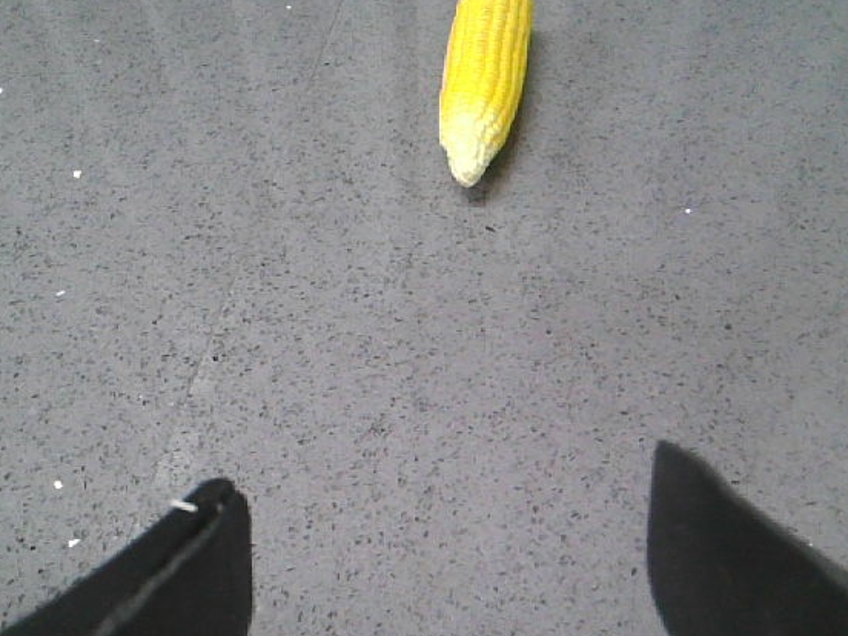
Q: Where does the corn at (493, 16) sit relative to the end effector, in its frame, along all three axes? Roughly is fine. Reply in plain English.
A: Your fingertips get to the corn if you move the hand 1 in right, 3 in up and 15 in forward.
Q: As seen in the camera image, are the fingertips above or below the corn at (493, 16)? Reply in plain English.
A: In the camera image, the fingertips are below the corn at (493, 16).
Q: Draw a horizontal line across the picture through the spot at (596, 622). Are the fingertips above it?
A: Yes.
